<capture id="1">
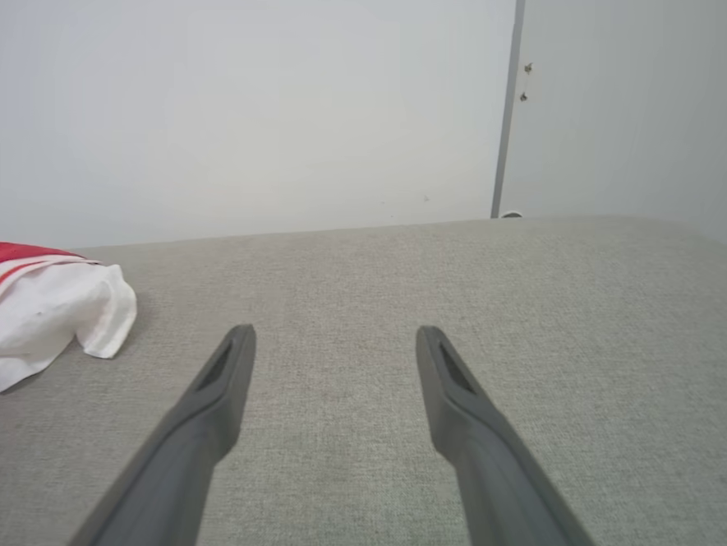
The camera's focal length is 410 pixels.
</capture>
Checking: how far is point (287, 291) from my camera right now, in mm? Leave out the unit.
314
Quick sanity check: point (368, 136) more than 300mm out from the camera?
yes
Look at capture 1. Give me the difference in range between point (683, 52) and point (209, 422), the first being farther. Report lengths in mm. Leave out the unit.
486
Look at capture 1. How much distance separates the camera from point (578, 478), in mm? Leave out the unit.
188
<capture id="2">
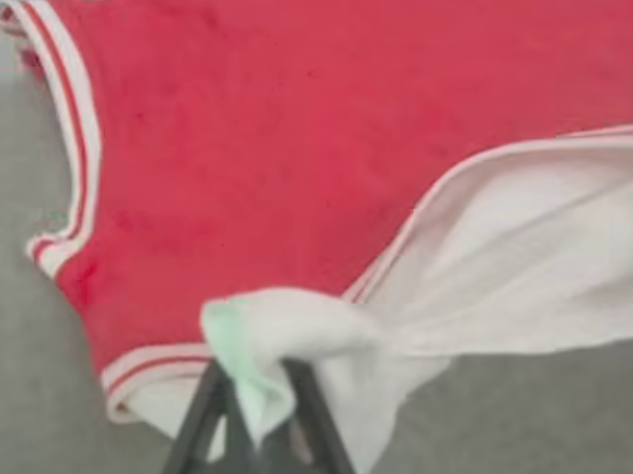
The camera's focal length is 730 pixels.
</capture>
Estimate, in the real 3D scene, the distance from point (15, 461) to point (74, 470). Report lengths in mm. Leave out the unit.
19
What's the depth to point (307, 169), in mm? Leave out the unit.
250
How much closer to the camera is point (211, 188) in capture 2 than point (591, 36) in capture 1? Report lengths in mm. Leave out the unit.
292
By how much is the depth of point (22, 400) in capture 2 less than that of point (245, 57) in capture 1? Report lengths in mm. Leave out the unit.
283
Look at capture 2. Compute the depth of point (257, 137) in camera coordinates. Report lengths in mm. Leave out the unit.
262
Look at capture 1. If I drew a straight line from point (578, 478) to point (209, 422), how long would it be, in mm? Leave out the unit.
179
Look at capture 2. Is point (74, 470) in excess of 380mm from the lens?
no
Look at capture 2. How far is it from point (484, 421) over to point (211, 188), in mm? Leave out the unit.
118
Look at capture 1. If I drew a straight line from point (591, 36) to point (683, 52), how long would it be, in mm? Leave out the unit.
136
